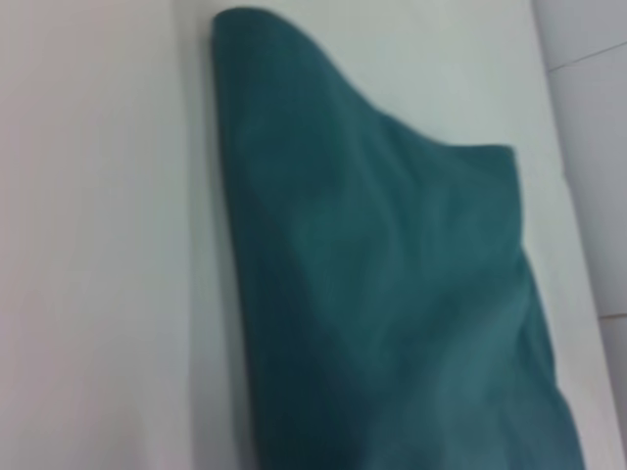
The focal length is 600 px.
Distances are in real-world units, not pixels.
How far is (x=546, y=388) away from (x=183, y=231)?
0.875ft

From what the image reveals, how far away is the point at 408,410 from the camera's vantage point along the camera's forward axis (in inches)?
9.03

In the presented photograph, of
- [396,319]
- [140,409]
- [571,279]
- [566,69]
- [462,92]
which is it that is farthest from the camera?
[566,69]

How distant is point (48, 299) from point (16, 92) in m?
0.062

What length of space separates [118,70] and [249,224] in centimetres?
7.1

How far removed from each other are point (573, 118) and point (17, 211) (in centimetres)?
86.0

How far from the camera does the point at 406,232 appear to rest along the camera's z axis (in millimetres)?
273

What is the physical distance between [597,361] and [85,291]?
0.697m

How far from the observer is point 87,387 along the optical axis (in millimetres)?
171

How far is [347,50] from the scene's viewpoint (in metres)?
0.365

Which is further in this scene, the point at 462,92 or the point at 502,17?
the point at 502,17

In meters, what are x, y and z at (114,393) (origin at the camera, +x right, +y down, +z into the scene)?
(-0.057, 0.045, 0.177)

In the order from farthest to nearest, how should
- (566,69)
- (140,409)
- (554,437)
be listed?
1. (566,69)
2. (554,437)
3. (140,409)

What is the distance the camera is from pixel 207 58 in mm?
251

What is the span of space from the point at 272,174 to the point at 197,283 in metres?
0.051

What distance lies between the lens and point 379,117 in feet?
1.019

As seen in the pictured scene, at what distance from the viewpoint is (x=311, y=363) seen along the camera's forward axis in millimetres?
213

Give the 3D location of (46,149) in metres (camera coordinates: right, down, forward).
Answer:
(-0.077, -0.027, 0.179)

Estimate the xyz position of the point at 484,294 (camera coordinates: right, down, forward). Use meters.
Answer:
(0.092, 0.029, 0.311)

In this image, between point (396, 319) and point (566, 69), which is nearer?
point (396, 319)

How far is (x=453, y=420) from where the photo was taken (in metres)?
0.259

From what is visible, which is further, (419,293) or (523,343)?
(523,343)

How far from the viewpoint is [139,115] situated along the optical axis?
0.212 m
